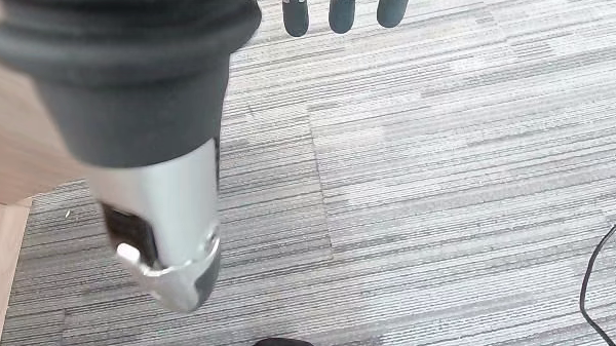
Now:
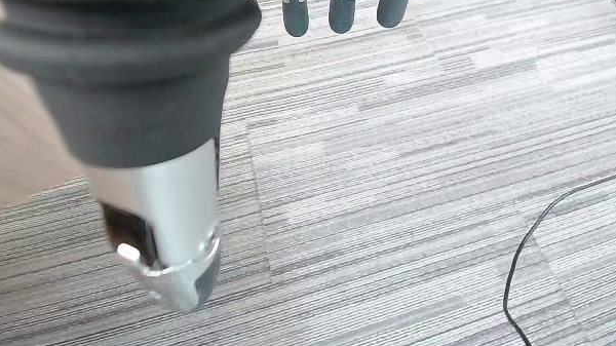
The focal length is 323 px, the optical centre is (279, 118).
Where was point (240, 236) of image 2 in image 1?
[303, 213]
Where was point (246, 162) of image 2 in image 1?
[308, 143]
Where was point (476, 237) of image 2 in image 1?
[551, 235]
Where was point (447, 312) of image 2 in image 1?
[515, 307]
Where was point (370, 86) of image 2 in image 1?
[434, 72]
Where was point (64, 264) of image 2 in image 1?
hidden
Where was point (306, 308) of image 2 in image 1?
[367, 287]
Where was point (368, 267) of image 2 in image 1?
[431, 254]
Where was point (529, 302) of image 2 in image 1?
[607, 305]
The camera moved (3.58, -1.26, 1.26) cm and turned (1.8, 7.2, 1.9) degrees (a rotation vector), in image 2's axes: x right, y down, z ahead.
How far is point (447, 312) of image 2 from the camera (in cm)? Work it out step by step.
Same point in image 1: (515, 307)
Lens distortion: small
Without the rotation = (515, 307) rotated by (-1.8, -7.2, -1.9) degrees = (467, 298)
Parallax in x = 467 - 447 = 20 px
Pixels from centre = 467 - 279 = 188 px
Depth = (focal length * move right - pixels from centre * move ahead) / parallax = (323 * 3.58 - 188 * 1.26) / 20 = (1156.34 - 236.88) / 20 = 919.46 / 20 = 46.0 cm
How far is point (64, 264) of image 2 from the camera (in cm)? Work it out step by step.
Same point in image 1: hidden, so can't triangulate
Depth: about 49.3 cm
